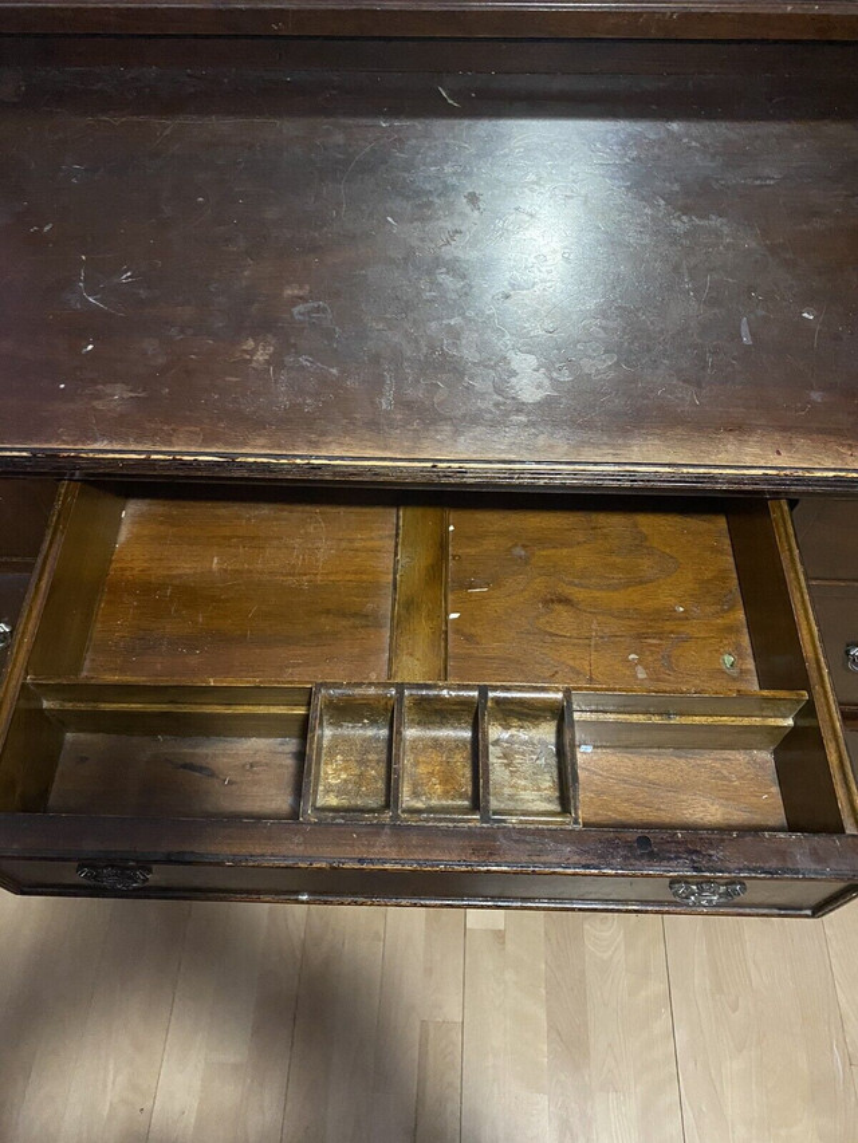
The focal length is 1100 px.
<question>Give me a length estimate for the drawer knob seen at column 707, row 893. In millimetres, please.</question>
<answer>76 millimetres.</answer>
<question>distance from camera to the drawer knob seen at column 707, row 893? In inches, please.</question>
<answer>43.8 inches.</answer>
